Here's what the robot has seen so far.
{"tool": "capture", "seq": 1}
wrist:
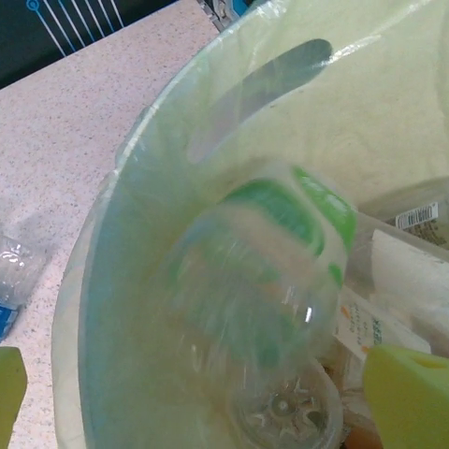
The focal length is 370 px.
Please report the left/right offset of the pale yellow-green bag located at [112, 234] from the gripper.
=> left 2.9 cm
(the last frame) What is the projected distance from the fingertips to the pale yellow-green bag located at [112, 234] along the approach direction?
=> 4.8 cm
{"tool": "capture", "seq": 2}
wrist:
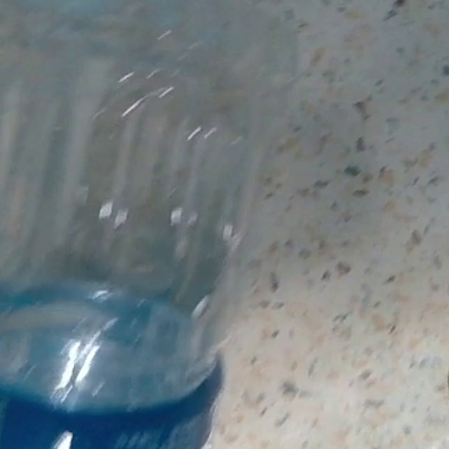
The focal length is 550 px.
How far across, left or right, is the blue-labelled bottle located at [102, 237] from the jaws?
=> left 2.4 cm
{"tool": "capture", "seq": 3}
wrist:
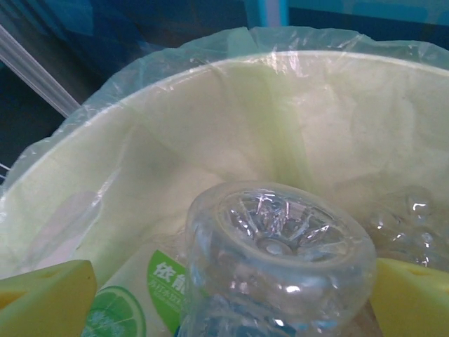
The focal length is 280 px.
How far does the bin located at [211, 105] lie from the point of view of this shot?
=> 14.6 cm
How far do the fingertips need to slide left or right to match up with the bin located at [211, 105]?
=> left 0.9 cm
